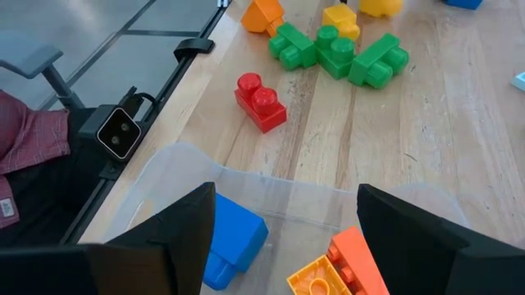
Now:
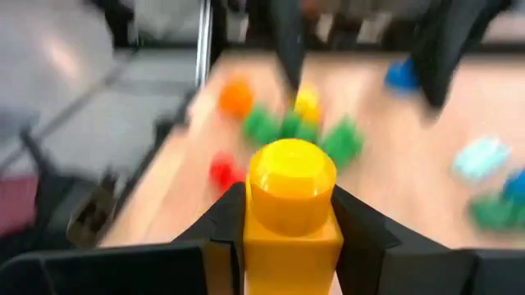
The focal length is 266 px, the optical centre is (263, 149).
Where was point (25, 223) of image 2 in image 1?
[61, 155]
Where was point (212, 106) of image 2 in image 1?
[235, 33]
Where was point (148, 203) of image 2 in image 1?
[173, 125]
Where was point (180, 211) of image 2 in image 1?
[206, 131]
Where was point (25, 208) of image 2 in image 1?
[60, 142]
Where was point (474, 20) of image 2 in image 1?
out of view
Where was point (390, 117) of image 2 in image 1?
[439, 36]
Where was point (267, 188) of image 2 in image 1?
moved
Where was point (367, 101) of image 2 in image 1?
[411, 20]
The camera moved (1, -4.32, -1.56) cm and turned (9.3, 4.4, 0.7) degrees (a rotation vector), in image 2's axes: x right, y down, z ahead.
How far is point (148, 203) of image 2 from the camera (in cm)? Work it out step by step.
Match in image 1: (173, 125)
Lens distortion: small
With the camera's turn undone = (173, 125) rotated by (-9.3, -4.4, -0.7) degrees = (150, 169)
Shift in y = 169 - 203 = -34 px
Pixels from centre = 169 - 149 = 20 px
Depth = (focal length · move down - pixels from centre · move ahead) / shift = (266 · (-4.32) - 20 · (-1.56)) / (-34) = (-1149.12 - (-31.2)) / (-34) = -1117.92 / (-34) = 32.9 cm
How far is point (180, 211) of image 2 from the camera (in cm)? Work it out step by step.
Match in image 1: (206, 131)
Lens distortion: small
With the camera's turn undone = (206, 131) rotated by (-9.3, -4.4, -0.7) degrees = (184, 175)
Shift in y = 175 - 211 = -36 px
Pixels from centre = 175 - 149 = 26 px
Depth = (focal length · move down - pixels from centre · move ahead) / shift = (266 · (-4.32) - 26 · (-1.56)) / (-36) = (-1149.12 - (-40.56)) / (-36) = -1108.56 / (-36) = 30.8 cm
